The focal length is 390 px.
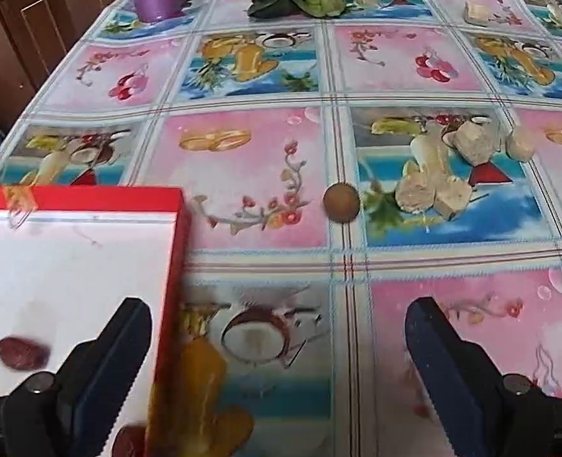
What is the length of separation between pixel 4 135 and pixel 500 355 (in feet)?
5.878

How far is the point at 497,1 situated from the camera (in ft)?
1.356

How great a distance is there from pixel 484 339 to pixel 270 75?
26.9 cm

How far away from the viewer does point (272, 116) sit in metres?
0.292

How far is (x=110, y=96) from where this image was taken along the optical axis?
1.102ft

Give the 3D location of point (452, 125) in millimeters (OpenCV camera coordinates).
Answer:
(131, -77, 272)

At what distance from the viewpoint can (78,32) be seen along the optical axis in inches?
47.73

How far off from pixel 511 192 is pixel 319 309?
154 millimetres

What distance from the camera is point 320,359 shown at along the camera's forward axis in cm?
18.2

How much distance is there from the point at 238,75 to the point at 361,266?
8.42 inches

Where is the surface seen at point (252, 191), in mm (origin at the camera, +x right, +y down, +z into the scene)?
(-18, -23, 250)

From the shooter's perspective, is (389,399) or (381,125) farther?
(381,125)

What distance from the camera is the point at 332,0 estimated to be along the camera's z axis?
366 millimetres

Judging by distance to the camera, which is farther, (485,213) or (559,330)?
(485,213)

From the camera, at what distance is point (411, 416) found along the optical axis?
0.160 m

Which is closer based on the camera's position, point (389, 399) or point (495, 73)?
point (389, 399)

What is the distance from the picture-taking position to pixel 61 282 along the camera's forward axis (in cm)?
20.8

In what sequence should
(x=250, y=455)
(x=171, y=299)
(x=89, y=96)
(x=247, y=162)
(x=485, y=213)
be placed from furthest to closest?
(x=89, y=96)
(x=247, y=162)
(x=485, y=213)
(x=171, y=299)
(x=250, y=455)

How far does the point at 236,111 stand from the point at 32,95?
137.9 cm

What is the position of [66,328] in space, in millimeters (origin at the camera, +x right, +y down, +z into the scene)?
(-118, 57, 191)

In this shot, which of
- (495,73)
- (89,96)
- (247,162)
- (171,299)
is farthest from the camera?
(89,96)

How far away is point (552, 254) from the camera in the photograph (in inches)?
7.90
